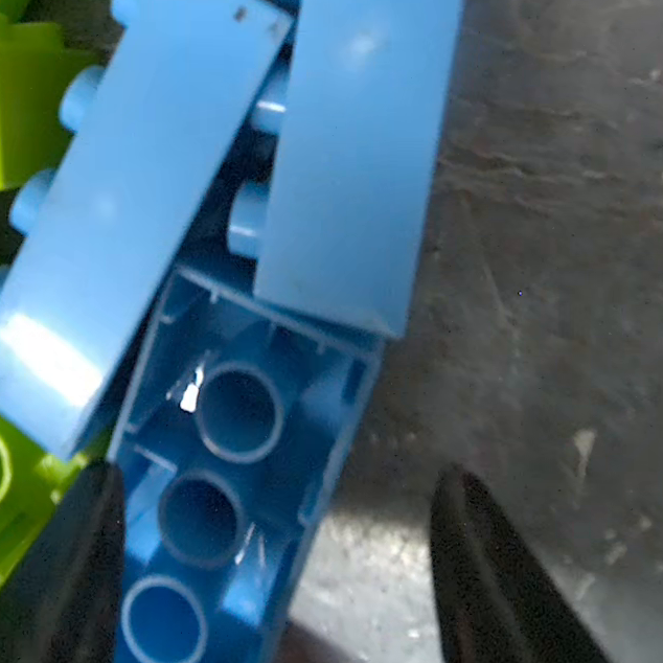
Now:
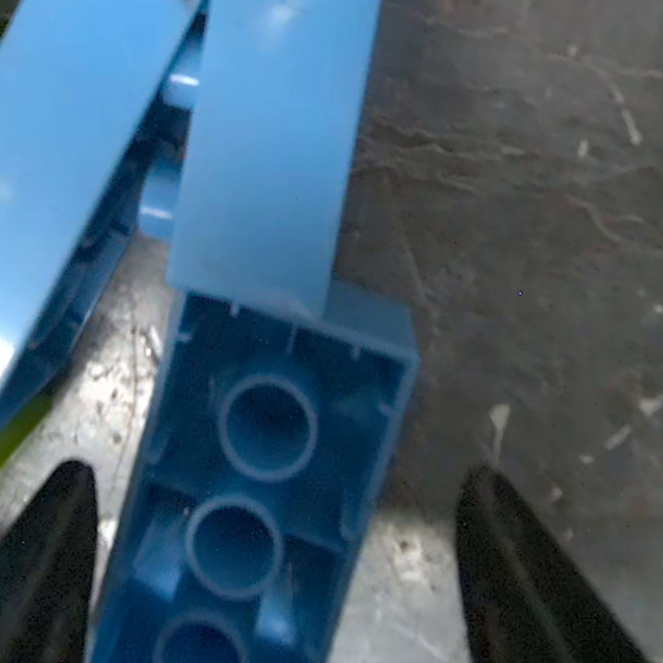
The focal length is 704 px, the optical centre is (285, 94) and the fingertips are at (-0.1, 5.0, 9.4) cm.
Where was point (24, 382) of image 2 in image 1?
[123, 387]
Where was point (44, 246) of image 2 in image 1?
[142, 260]
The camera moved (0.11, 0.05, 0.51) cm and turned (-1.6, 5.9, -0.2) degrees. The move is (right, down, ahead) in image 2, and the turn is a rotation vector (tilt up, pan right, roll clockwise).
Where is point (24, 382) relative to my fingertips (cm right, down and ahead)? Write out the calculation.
Match in image 1: (123, 387)
Lens distortion: small
With the camera's turn undone = (123, 387) rotated by (1.6, -5.9, 0.2) degrees = (46, 372)
Shift in x = 46 - 24 = 22 px
Pixels from centre = 46 - 285 = -239 px
Depth = (focal length * move right - pixels from centre * move ahead) / shift = (704 * 0.11 - (-239) * 0.51) / 22 = (77.44 - (-121.89)) / 22 = 199.33 / 22 = 9.1 cm
Right of the camera ≈ -3.4 cm
Down from the camera ≈ 3.5 cm
From the fingertips = (right, down, depth) - fingertips = (-3.4, 3.5, 9.1) - (-0.1, 5.0, 9.4) = (-3.3, -1.5, -0.3) cm
Would the fingertips close on that exact spot? maybe
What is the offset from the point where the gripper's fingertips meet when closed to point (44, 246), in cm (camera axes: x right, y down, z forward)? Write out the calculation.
Match in image 1: (142, 260)
Lens distortion: small
With the camera's turn undone = (142, 260) rotated by (1.6, -5.9, 0.2) degrees = (65, 243)
Shift in x = 65 - 44 = 21 px
Pixels from centre = 65 - 285 = -220 px
Depth = (focal length * move right - pixels from centre * move ahead) / shift = (704 * 0.11 - (-220) * 0.51) / 21 = (77.44 - (-112.2)) / 21 = 189.64 / 21 = 9.0 cm
Right of the camera = (x - centre x) * depth / focal length = (44 - 285) * 9.0 / 704 = -3.1 cm
Down from the camera = (y - centre y) * depth / focal length = (246 - 94) * 9.0 / 704 = 1.9 cm
From the fingertips = (right, down, depth) - fingertips = (-3.1, 1.9, 9.0) - (-0.1, 5.0, 9.4) = (-3.0, -3.1, -0.4) cm
Would the fingertips close on that exact spot? no
